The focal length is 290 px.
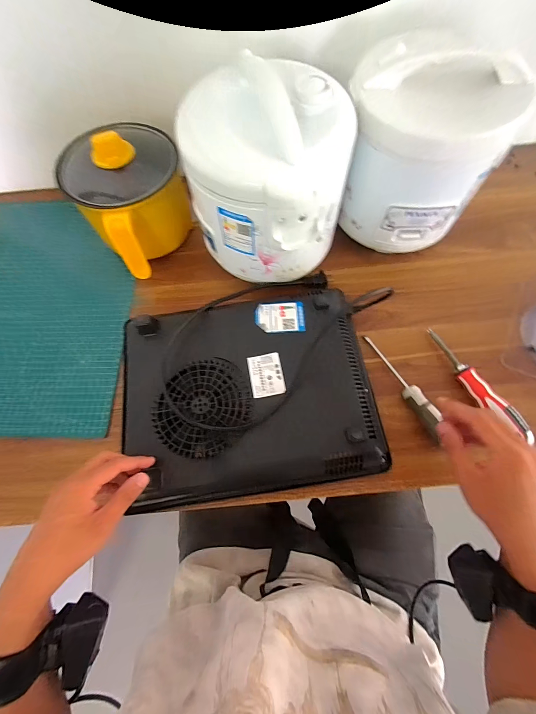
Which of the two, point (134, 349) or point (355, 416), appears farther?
point (134, 349)

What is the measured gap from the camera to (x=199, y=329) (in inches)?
16.66

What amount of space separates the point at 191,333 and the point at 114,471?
19.5 centimetres

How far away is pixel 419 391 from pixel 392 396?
0.113 ft

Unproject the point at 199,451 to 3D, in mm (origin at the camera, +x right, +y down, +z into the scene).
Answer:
(-81, 113, 350)

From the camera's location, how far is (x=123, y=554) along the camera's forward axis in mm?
985

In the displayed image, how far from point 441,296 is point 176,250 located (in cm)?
46.0

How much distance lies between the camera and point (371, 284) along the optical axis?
1.658 feet

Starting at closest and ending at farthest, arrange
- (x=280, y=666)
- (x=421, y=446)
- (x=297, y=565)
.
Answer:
(x=280, y=666) → (x=421, y=446) → (x=297, y=565)

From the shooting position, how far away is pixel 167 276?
503 millimetres

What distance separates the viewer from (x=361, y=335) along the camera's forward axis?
45.0 centimetres

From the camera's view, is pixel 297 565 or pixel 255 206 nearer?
pixel 255 206

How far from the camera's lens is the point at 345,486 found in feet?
1.23

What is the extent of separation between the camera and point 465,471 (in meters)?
0.29

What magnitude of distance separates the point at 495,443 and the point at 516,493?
44 mm

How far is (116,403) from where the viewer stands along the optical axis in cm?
42.4

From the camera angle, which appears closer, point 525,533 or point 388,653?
point 525,533

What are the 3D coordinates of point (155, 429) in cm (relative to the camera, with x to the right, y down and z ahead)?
(-13.8, 9.0, 36.0)

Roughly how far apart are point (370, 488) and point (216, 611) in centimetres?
23.1

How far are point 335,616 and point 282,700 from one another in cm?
13.8

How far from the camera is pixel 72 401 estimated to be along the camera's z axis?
0.43 meters

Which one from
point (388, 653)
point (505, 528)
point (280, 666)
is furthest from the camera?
point (388, 653)

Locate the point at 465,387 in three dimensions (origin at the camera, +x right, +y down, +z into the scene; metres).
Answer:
(0.271, 0.041, 0.400)
